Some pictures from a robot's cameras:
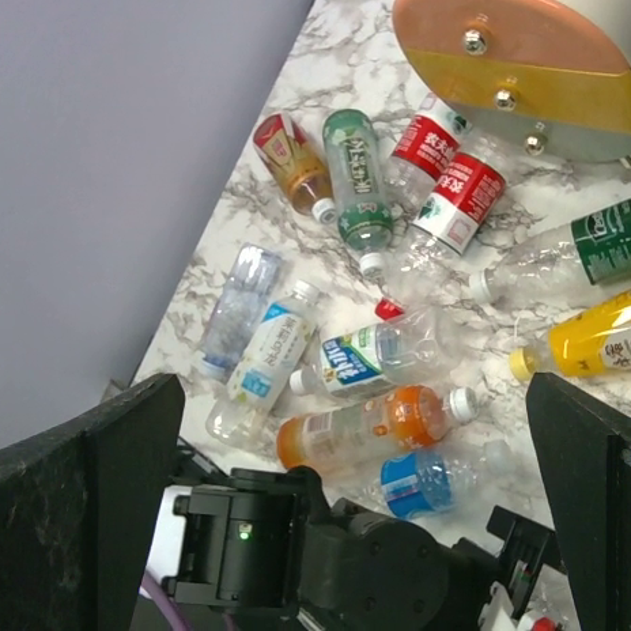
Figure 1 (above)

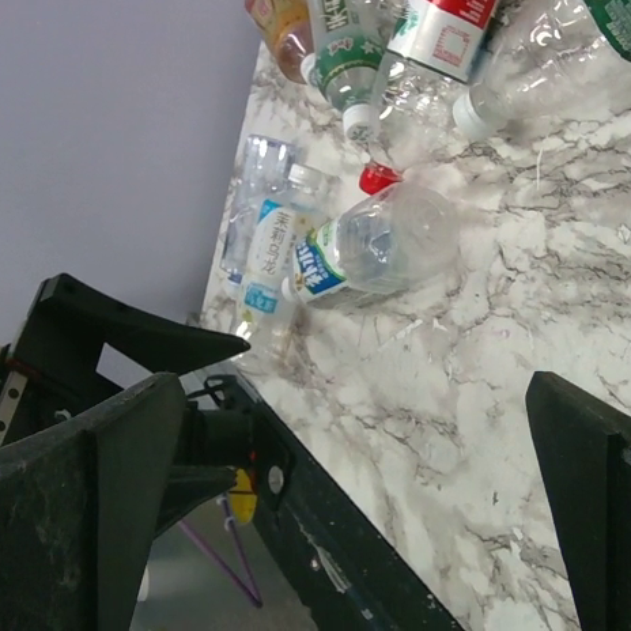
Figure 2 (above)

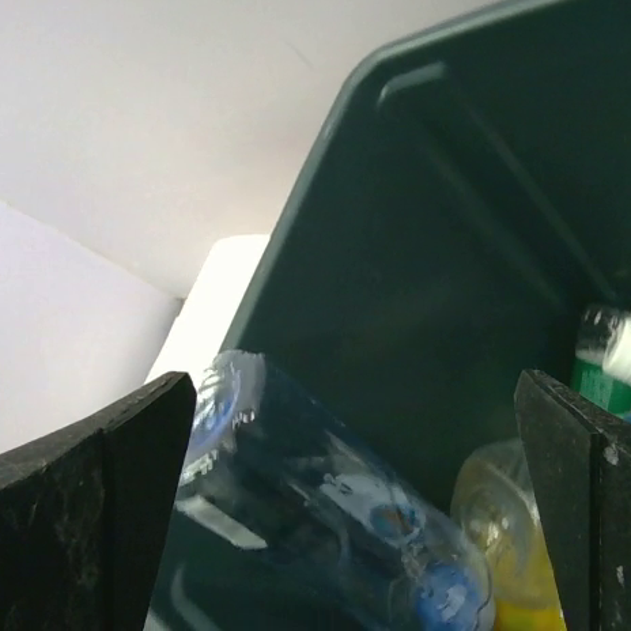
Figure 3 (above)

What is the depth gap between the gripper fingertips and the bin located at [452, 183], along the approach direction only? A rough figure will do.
Around 18 cm.
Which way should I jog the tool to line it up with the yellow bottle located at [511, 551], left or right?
Right.
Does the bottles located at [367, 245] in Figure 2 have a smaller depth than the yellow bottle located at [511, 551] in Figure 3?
No.
